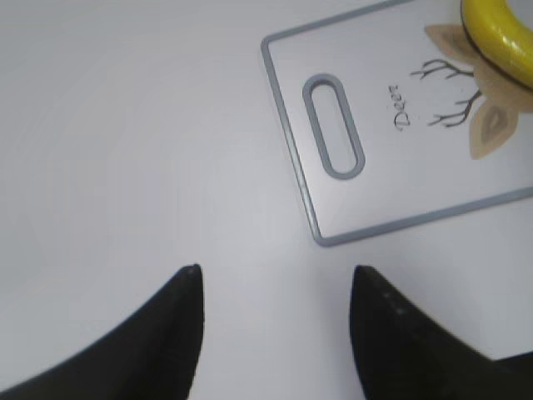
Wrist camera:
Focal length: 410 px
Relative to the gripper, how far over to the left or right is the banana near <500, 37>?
It comes to 19.6 cm to the right.
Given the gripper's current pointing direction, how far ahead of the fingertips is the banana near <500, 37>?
27.8 cm forward.
